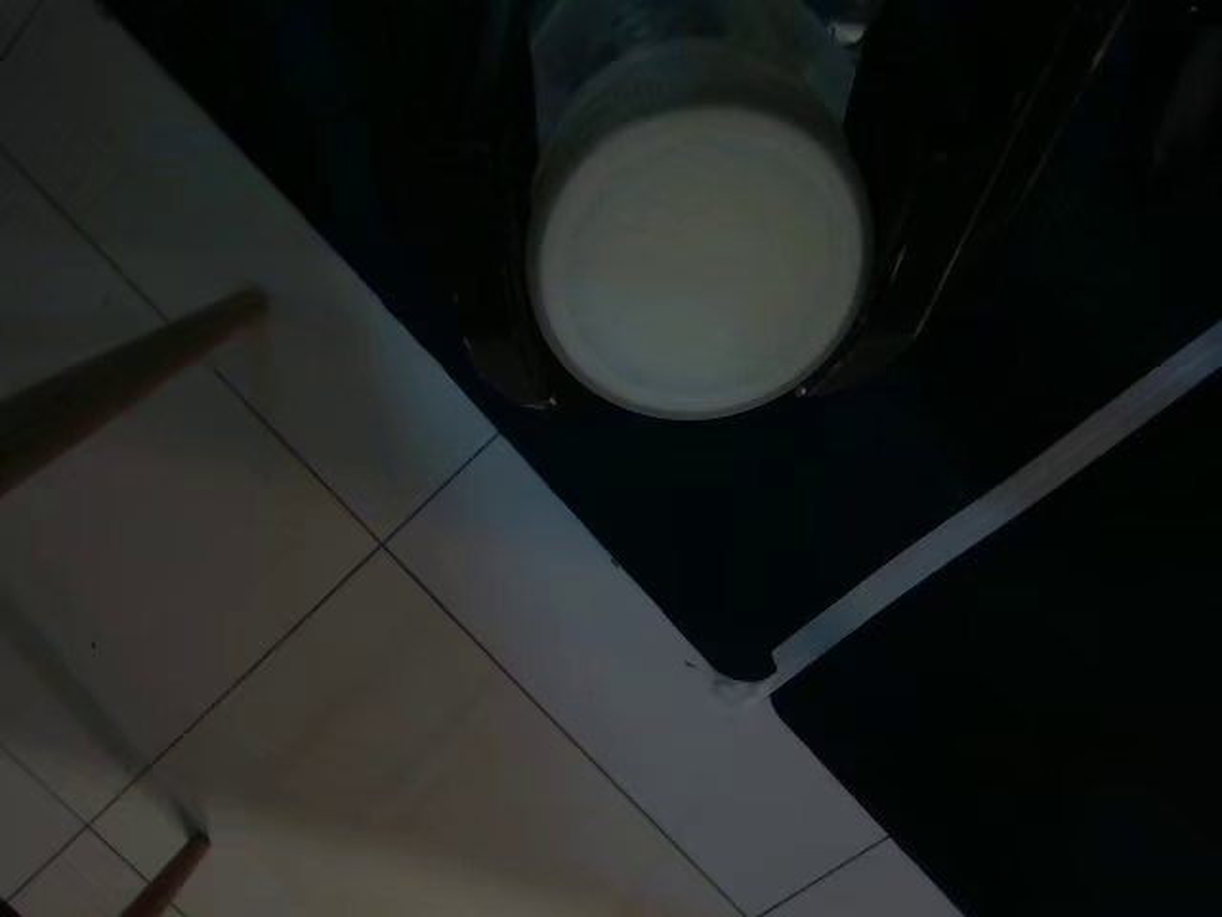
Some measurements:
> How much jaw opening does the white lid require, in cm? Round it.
3 cm
